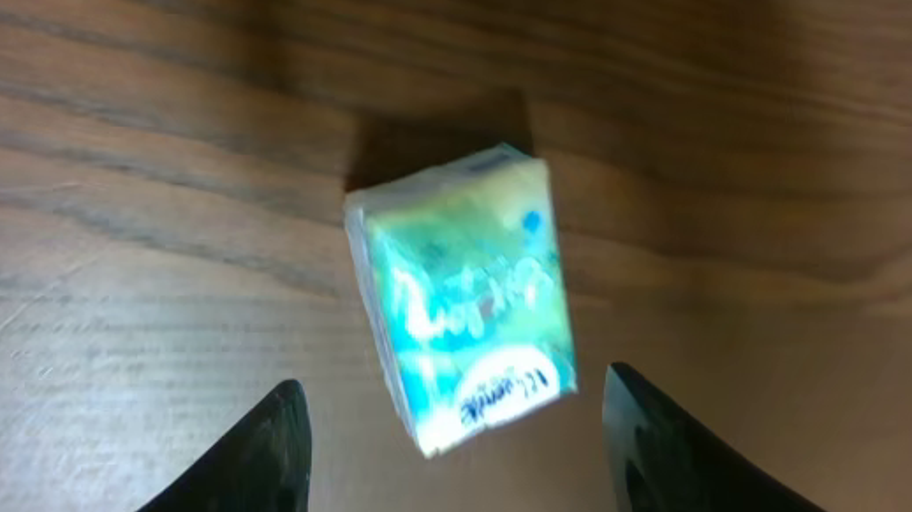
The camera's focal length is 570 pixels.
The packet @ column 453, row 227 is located 57 millimeters from the end effector's fingertips.
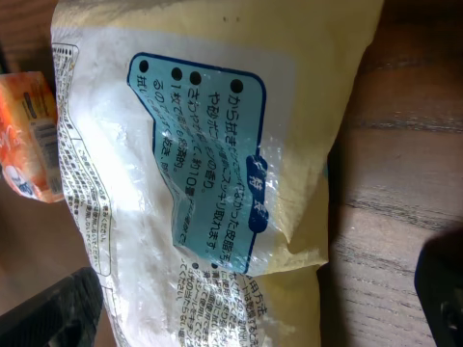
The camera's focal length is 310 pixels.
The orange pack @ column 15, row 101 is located 162 millimeters from the end effector's fingertips.
